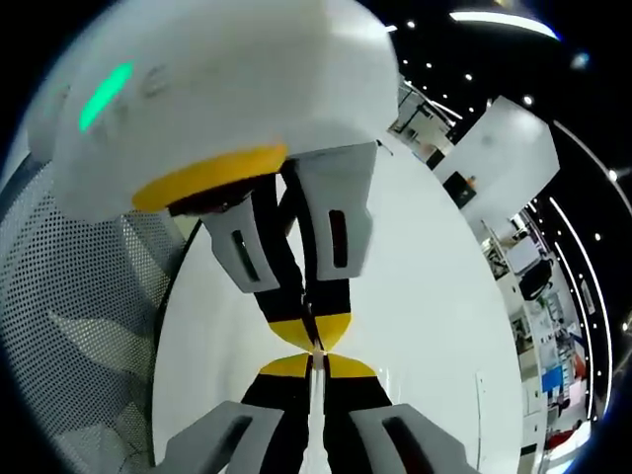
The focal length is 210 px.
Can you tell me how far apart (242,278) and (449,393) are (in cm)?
40.9

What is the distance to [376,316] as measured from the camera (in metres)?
0.284

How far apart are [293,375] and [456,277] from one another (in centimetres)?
59.6

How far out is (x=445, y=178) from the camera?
2.216m

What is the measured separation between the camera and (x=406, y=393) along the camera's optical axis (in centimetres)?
22.7

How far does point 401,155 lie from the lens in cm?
104.7

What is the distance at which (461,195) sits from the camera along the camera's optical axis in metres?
1.875

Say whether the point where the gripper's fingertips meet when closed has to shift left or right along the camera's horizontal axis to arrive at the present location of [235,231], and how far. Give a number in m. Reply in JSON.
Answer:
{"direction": "left", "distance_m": 0.045}

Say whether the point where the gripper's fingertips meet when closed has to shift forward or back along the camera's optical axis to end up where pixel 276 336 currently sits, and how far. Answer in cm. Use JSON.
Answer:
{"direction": "forward", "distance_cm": 7.8}

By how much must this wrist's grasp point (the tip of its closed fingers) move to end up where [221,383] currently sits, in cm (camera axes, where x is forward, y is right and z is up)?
(2.3, -10.0, -6.7)

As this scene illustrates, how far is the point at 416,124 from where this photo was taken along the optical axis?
13.418 ft

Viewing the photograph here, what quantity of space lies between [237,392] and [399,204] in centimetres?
57.6

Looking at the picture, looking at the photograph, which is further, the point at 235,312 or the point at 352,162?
the point at 235,312

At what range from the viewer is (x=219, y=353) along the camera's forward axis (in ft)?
0.548

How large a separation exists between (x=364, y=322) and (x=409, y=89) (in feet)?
19.438

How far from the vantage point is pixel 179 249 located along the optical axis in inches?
8.38

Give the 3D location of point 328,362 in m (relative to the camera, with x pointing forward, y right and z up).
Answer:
(0.094, 0.006, -0.056)

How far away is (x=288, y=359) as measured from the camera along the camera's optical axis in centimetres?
9.1

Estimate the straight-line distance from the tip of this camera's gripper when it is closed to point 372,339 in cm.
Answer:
15.9

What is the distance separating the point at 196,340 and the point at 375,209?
43.1 centimetres

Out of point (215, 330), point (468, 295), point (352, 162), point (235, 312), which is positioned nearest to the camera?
point (352, 162)

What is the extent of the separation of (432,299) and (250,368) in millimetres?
366

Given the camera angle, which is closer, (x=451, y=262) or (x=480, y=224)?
(x=451, y=262)

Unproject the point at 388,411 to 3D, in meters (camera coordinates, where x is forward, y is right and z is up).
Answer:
(0.050, 0.023, -0.052)

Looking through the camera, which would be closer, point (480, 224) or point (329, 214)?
point (329, 214)

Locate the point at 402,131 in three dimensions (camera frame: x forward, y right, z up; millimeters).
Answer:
(4407, 2207, 3092)

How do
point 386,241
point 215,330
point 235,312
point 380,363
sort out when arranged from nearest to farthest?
point 215,330, point 235,312, point 380,363, point 386,241
